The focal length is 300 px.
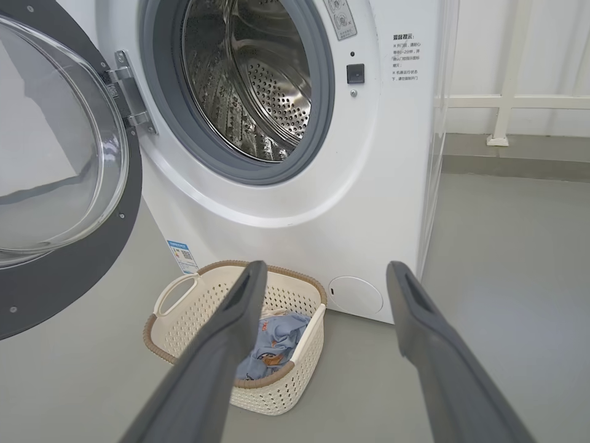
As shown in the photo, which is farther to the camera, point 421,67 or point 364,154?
point 364,154

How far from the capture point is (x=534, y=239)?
0.722 m

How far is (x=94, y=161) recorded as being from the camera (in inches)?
19.61

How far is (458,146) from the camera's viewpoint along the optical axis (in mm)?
1067

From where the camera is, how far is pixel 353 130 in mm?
404

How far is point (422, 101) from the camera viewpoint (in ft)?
1.085

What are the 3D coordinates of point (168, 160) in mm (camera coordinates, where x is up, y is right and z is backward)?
(118, -242, -599)

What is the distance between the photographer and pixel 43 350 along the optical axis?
69.0 centimetres

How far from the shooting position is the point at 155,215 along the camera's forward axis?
0.700 m

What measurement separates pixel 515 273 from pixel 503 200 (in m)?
0.333

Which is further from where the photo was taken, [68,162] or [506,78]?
[506,78]

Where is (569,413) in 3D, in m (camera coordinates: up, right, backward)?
(-0.281, 0.399, -0.401)

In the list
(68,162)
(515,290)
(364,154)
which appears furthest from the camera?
(515,290)

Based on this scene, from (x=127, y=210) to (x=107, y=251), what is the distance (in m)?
0.079

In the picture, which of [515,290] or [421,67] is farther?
[515,290]

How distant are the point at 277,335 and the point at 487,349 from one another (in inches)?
14.52

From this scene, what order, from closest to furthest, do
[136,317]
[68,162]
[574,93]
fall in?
[68,162] → [136,317] → [574,93]

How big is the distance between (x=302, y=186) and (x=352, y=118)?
0.469 ft

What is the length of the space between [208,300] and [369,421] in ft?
1.199

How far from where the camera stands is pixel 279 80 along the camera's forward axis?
734mm

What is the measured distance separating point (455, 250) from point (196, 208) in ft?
2.020

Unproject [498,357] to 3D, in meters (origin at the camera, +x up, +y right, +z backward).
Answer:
(-0.233, 0.347, -0.493)

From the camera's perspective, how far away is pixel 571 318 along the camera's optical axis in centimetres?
52.4
